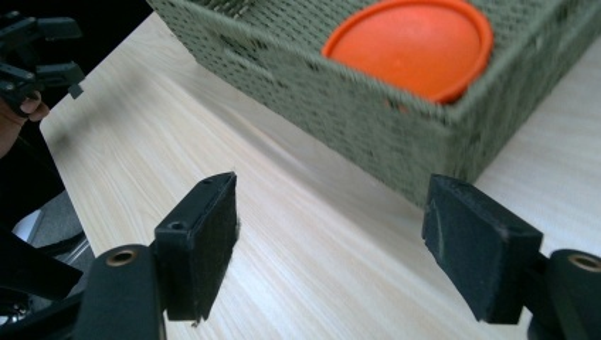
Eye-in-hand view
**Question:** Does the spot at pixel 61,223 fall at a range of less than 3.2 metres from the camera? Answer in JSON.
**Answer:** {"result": true}

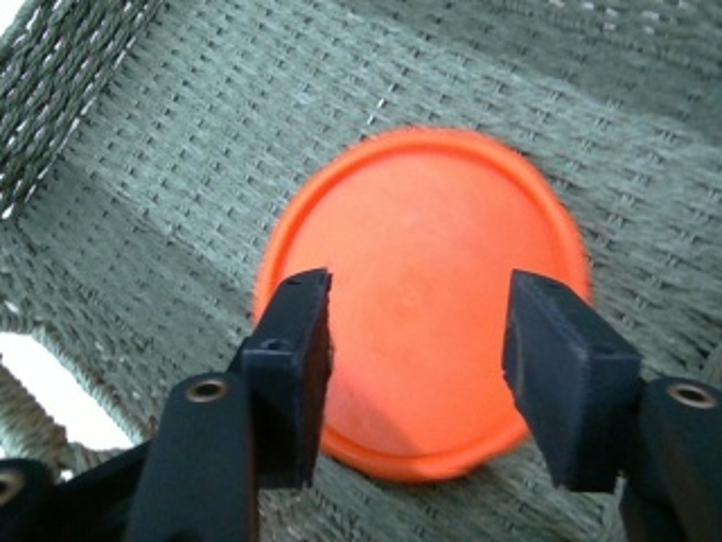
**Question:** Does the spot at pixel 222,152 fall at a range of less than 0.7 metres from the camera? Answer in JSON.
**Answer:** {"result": true}

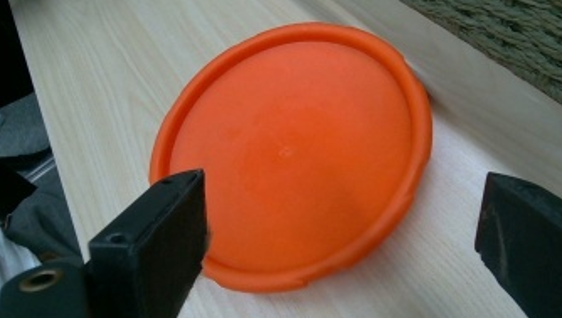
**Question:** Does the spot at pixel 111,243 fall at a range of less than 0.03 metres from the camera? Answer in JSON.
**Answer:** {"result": false}

